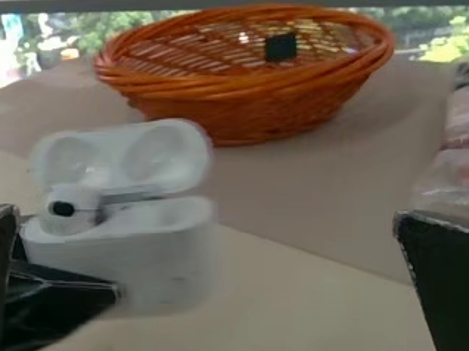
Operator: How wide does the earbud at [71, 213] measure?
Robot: 17 mm
